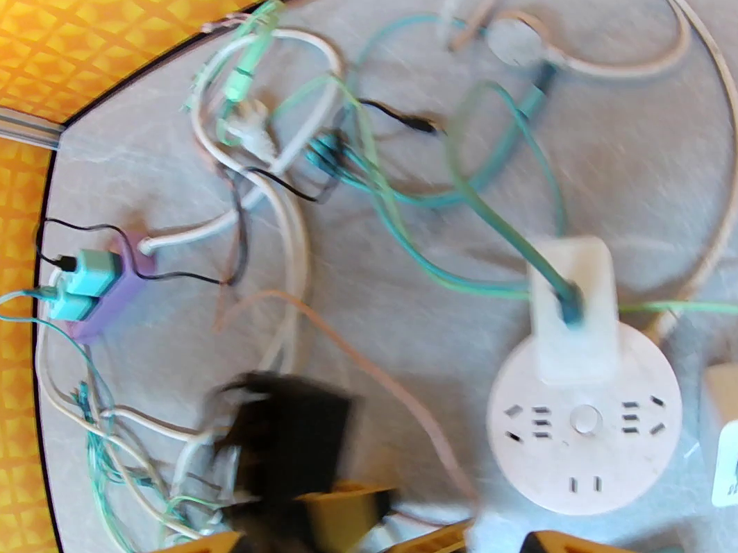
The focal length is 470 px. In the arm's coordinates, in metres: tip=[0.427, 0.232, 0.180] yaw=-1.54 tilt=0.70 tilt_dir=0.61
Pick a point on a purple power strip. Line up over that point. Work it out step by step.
Purple power strip: at (112, 292)
Spot straight below the gripper: (502, 433)
Offset right in the picture: about -0.342 m
Offset up in the picture: about 0.095 m
Picture right, in the arm's axes = (cos(yaw), sin(yaw)) = (cos(-1.54), sin(-1.54)) = (0.031, -1.000)
Picture up, in the arm's axes = (-sin(yaw), cos(yaw)) = (1.000, 0.031)
Move = offset right * picture right + offset up * picture up = -0.342 * (0.031, -1.000) + 0.095 * (1.000, 0.031) = (0.084, 0.345) m
Target = tip + move = (0.427, 0.232) + (0.084, 0.345) = (0.511, 0.577) m
Distance to move = sqrt(0.084^2 + 0.345^2) = 0.355 m
Already lined up (within 0.02 m)? 0.355 >= 0.02, so no
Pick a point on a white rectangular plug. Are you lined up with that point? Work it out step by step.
White rectangular plug: at (580, 353)
Spot straight below the gripper: (502, 433)
Offset right in the picture: about 0.038 m
Offset up in the picture: about 0.040 m
Picture right, in the arm's axes = (cos(yaw), sin(yaw)) = (cos(-1.54), sin(-1.54)) = (0.031, -1.000)
Picture up, in the arm's axes = (-sin(yaw), cos(yaw)) = (1.000, 0.031)
Move = offset right * picture right + offset up * picture up = 0.038 * (0.031, -1.000) + 0.040 * (1.000, 0.031) = (0.041, -0.037) m
Target = tip + move = (0.427, 0.232) + (0.041, -0.037) = (0.468, 0.195) m
Distance to move = sqrt(0.041^2 + (-0.037)^2) = 0.055 m
Lined up (within 0.02 m)? 0.055 >= 0.02, so no
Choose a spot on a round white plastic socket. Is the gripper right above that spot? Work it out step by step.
Round white plastic socket: at (586, 423)
Spot straight below the gripper: (502, 433)
Offset right in the picture: about 0.042 m
Offset up in the picture: about 0.005 m
Picture right, in the arm's axes = (cos(yaw), sin(yaw)) = (cos(-1.54), sin(-1.54)) = (0.031, -1.000)
Picture up, in the arm's axes = (-sin(yaw), cos(yaw)) = (1.000, 0.031)
Move = offset right * picture right + offset up * picture up = 0.042 * (0.031, -1.000) + 0.005 * (1.000, 0.031) = (0.006, -0.042) m
Target = tip + move = (0.427, 0.232) + (0.006, -0.042) = (0.433, 0.190) m
Distance to move = sqrt(0.006^2 + (-0.042)^2) = 0.042 m
Lined up (within 0.02 m)? 0.042 >= 0.02, so no
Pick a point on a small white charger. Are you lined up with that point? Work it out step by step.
Small white charger: at (736, 438)
Spot straight below the gripper: (502, 433)
Offset right in the picture: about 0.112 m
Offset up in the picture: about 0.001 m
Picture right, in the arm's axes = (cos(yaw), sin(yaw)) = (cos(-1.54), sin(-1.54)) = (0.031, -1.000)
Picture up, in the arm's axes = (-sin(yaw), cos(yaw)) = (1.000, 0.031)
Move = offset right * picture right + offset up * picture up = 0.112 * (0.031, -1.000) + 0.001 * (1.000, 0.031) = (0.004, -0.112) m
Target = tip + move = (0.427, 0.232) + (0.004, -0.112) = (0.431, 0.120) m
Distance to move = sqrt(0.004^2 + (-0.112)^2) = 0.112 m
Lined up (within 0.02 m)? 0.112 >= 0.02, so no
